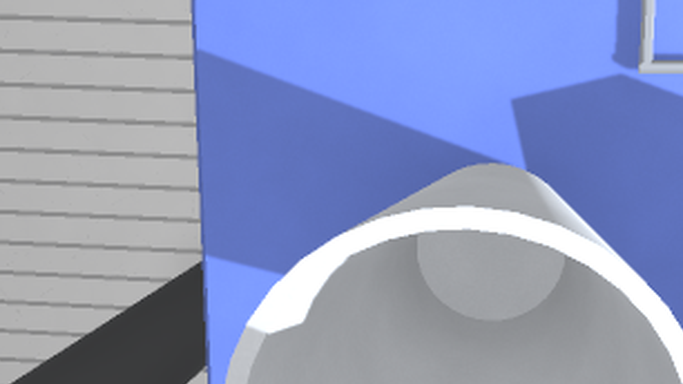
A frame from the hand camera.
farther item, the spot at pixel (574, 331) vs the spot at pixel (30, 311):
The spot at pixel (30, 311)
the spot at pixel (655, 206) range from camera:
20.0 centimeters
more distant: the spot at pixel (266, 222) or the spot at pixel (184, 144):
The spot at pixel (184, 144)
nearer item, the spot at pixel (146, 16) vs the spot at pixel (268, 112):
The spot at pixel (268, 112)
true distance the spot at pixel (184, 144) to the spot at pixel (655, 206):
74.7 centimeters
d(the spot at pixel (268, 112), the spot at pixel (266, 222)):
3.2 centimeters
